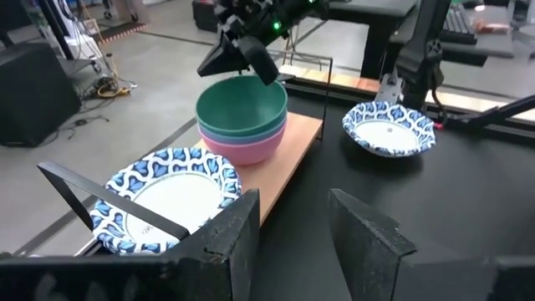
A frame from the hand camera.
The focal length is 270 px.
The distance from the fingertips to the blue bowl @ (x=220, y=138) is 30 centimeters.
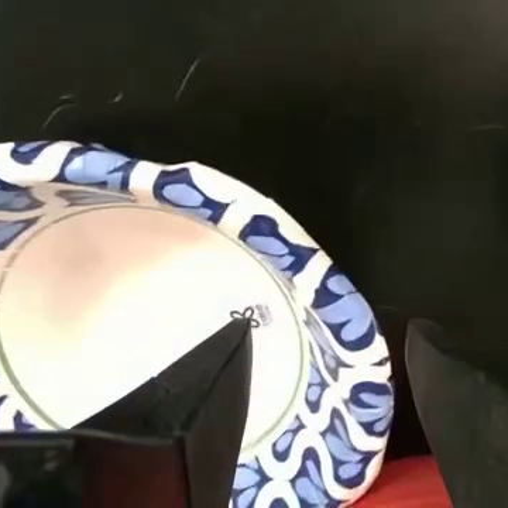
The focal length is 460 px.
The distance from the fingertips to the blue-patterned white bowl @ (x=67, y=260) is 11 centimeters.
